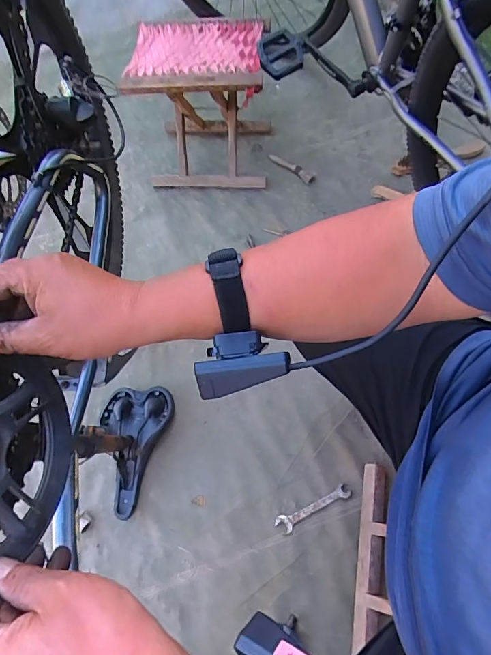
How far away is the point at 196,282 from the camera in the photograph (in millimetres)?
287

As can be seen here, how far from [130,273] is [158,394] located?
1.151 ft

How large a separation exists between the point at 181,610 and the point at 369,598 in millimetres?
318

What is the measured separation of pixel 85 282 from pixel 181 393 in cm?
60.9

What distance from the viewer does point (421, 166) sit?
77.9 cm

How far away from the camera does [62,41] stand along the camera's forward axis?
0.598 m

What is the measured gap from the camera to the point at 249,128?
3.999 ft

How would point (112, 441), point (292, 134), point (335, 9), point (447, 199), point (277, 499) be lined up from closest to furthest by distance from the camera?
point (447, 199), point (112, 441), point (277, 499), point (335, 9), point (292, 134)

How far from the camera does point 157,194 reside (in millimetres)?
1131

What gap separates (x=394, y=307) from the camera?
28.7 cm

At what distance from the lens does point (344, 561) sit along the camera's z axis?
707mm

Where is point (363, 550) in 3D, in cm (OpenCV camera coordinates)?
(20.4, 38.4, 70.2)

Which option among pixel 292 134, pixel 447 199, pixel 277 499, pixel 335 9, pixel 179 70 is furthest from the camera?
pixel 292 134

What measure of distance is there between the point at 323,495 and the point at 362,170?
81.5 cm

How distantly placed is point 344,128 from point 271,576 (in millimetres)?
1122

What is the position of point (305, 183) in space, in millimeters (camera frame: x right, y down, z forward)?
(163, -387, 1098)

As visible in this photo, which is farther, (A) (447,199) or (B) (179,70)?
(B) (179,70)

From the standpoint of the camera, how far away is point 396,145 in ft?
3.759

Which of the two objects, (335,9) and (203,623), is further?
(335,9)

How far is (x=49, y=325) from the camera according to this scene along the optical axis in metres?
0.280

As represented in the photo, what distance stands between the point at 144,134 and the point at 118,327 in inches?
42.33

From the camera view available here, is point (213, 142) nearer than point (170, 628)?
No

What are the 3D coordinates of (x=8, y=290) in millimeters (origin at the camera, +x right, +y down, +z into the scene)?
(-166, -26, 285)
